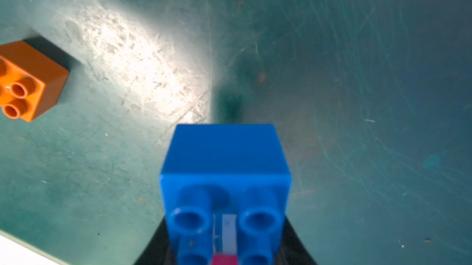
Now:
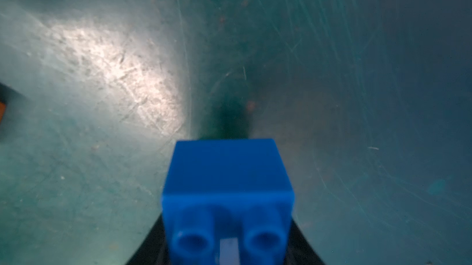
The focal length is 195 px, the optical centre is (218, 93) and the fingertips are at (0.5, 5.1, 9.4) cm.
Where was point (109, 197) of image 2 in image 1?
[142, 154]
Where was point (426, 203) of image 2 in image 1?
[422, 178]
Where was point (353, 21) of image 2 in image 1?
[349, 5]
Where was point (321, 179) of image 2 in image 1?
[322, 148]
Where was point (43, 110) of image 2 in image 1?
[96, 77]
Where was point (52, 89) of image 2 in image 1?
[104, 59]
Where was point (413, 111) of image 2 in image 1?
[406, 87]
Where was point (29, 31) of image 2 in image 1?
[92, 12]
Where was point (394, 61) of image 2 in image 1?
[387, 41]
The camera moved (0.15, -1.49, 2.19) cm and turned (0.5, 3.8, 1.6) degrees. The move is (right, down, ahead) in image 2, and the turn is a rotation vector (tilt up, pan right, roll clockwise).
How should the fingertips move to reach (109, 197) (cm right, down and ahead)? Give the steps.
In image 1: (142, 154)
Lens distortion: small
Without the rotation = (142, 154) rotated by (-0.5, -3.8, -1.6) degrees = (128, 160)
Parallax in y = 160 - 197 = -37 px
Pixels from centre = 160 - 93 = 67 px
Depth = (focal length * move down - pixels from centre * move ahead) / parallax = (195 * (-1.49) - 67 * 2.19) / (-37) = (-290.55 - 146.73) / (-37) = -437.28 / (-37) = 11.8 cm
Right of the camera: about -6.6 cm
Down from the camera: about 5.9 cm
From the fingertips = (right, down, depth) - fingertips = (-6.6, 5.9, 11.8) - (0.5, 5.1, 9.4) = (-7.1, 0.8, 2.4) cm
Between the fingers? no
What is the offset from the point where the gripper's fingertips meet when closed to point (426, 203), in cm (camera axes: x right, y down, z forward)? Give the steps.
In image 1: (422, 178)
Lens distortion: small
Without the rotation = (422, 178) rotated by (-0.5, -3.8, -1.6) degrees = (399, 169)
Parallax in y = 169 - 203 = -34 px
Pixels from centre = 169 - 93 = 76 px
Depth = (focal length * move down - pixels from centre * move ahead) / parallax = (195 * (-1.49) - 76 * 2.19) / (-34) = (-290.55 - 166.44) / (-34) = -456.99 / (-34) = 13.4 cm
Right of the camera: about 14.4 cm
Down from the camera: about 7.1 cm
From the fingertips = (right, down, depth) - fingertips = (14.4, 7.1, 13.4) - (0.5, 5.1, 9.4) = (13.9, 2.0, 4.0) cm
Between the fingers? no
